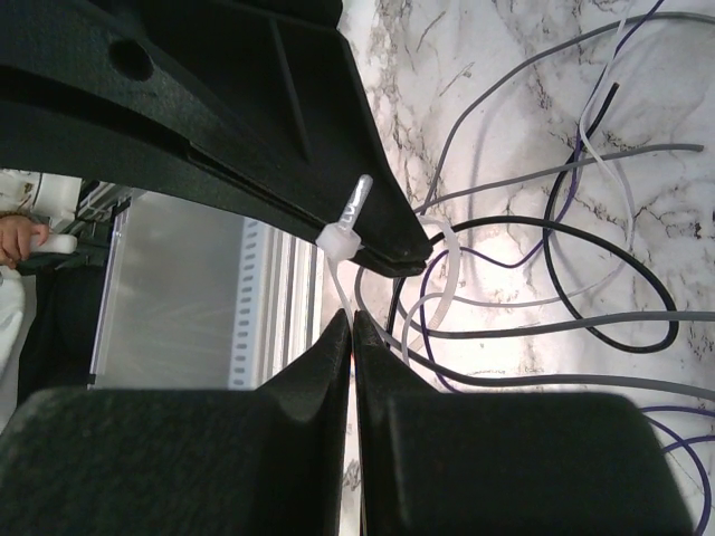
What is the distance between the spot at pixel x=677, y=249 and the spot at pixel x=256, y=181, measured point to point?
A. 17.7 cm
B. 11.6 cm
A
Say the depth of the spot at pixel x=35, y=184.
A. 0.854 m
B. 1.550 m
A
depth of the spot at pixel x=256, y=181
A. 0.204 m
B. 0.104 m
B
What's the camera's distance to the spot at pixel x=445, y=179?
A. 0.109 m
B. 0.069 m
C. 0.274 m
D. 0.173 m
C
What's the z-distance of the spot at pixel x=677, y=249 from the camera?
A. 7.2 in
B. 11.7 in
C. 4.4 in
A
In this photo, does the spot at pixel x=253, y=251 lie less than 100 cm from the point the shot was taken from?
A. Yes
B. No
A
